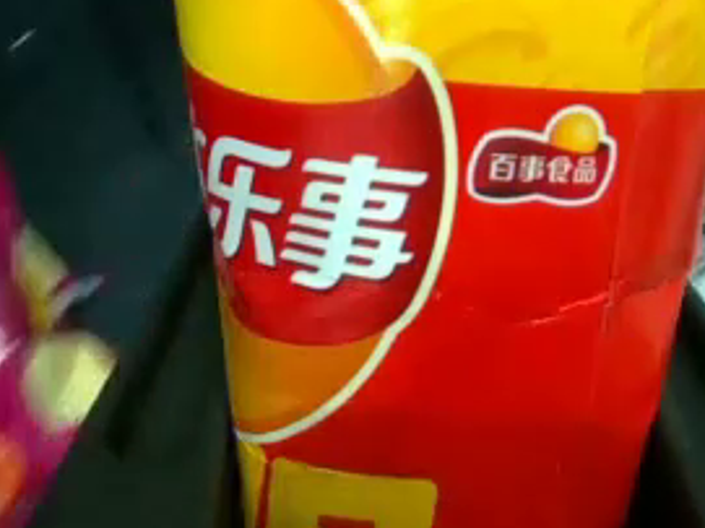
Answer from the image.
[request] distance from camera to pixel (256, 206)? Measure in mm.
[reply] Maybe 66mm.
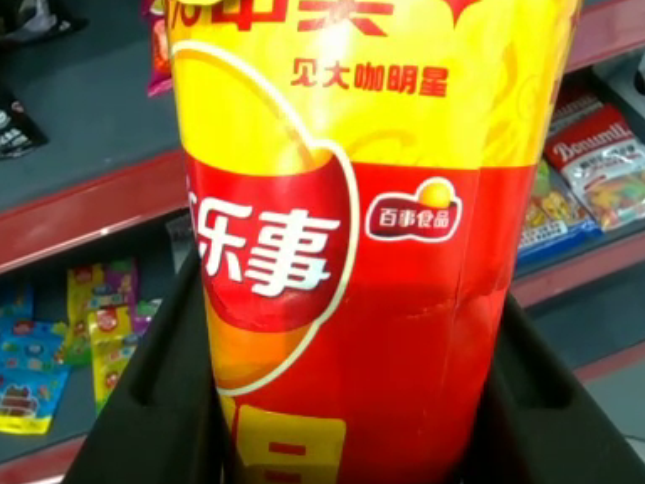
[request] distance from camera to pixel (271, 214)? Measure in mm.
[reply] Maybe 62mm.
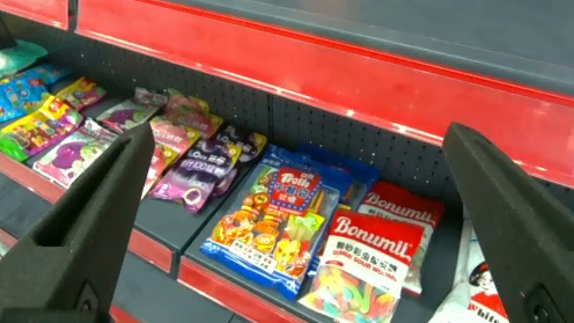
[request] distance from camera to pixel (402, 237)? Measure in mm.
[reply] Maybe 571mm.
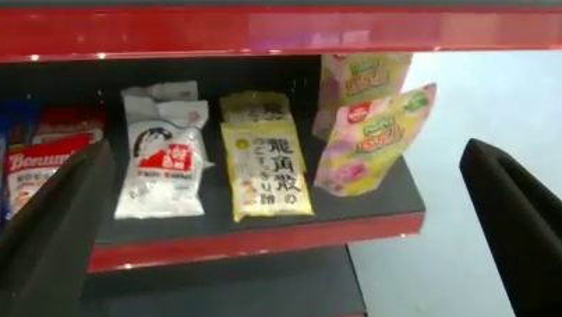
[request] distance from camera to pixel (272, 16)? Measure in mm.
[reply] Maybe 385mm.
